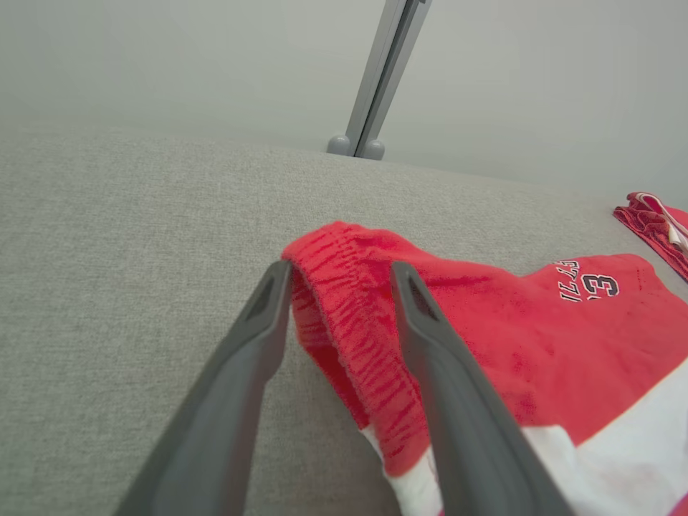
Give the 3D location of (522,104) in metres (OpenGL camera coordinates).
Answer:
(0.333, 0.286, -0.633)

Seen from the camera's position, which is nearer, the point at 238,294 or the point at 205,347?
the point at 205,347

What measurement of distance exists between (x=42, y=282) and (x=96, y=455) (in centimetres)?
9.4

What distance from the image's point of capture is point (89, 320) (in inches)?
6.59

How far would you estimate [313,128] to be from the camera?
60.7 centimetres

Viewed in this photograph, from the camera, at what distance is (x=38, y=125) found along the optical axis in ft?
0.893

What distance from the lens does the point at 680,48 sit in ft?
1.909

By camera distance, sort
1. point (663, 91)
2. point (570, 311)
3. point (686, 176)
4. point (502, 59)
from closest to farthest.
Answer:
point (570, 311) → point (502, 59) → point (663, 91) → point (686, 176)

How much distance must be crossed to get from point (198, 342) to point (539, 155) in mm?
785

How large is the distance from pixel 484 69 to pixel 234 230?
21.83 inches

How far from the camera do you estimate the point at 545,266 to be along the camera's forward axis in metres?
0.263

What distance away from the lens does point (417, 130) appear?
2.120 ft

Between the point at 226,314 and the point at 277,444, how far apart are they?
69mm

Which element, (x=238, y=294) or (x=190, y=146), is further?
(x=190, y=146)

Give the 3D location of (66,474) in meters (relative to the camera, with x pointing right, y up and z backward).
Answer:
(-0.102, -0.080, -0.128)

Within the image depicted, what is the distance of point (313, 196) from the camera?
280 mm

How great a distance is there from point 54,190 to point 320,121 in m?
0.449

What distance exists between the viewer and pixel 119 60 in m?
0.484

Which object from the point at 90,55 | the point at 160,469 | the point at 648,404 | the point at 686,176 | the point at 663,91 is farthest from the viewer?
the point at 686,176

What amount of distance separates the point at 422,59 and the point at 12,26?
57.5 cm

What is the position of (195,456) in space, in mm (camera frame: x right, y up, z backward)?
(-24, -32, -58)

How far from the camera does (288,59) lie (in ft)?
1.697

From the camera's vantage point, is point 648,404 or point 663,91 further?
point 663,91
